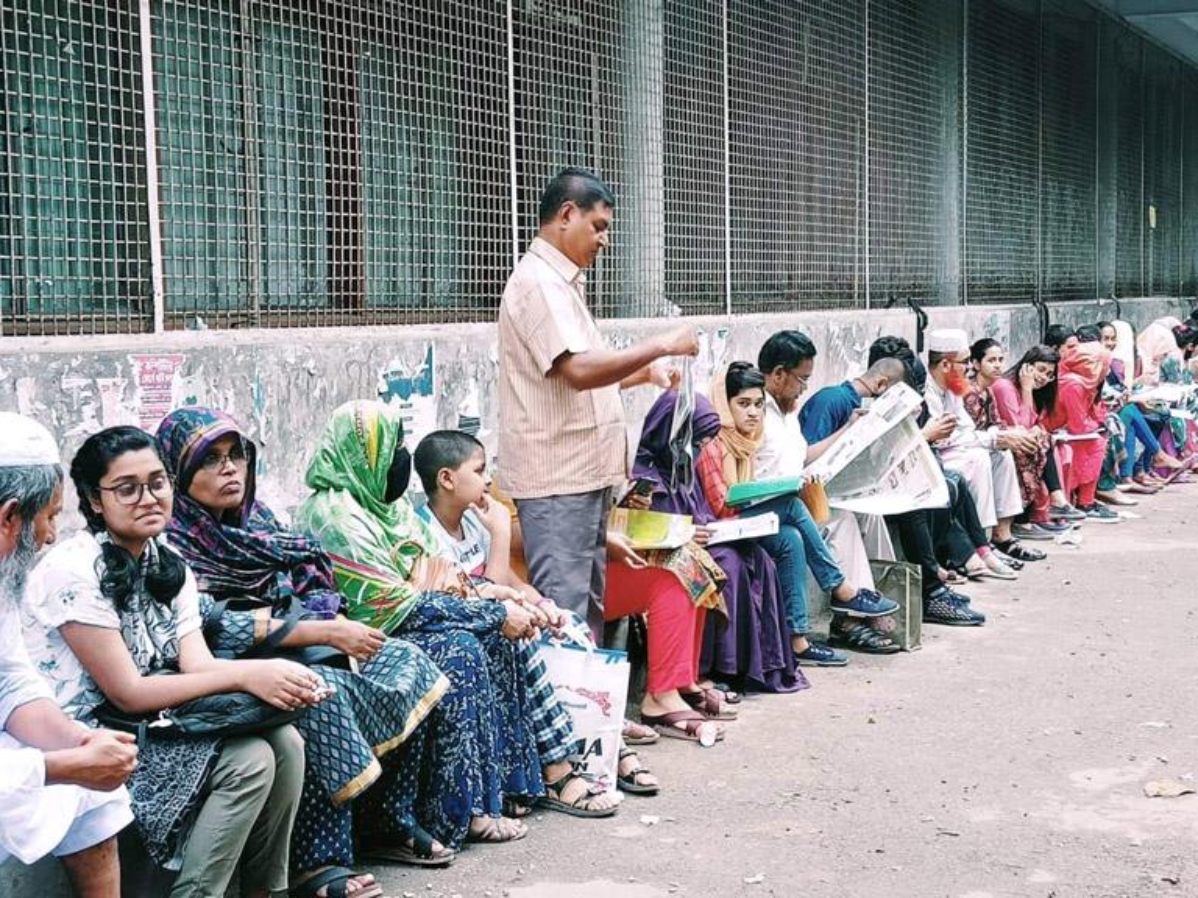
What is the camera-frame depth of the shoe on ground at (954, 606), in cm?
722.3
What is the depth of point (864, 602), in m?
6.613
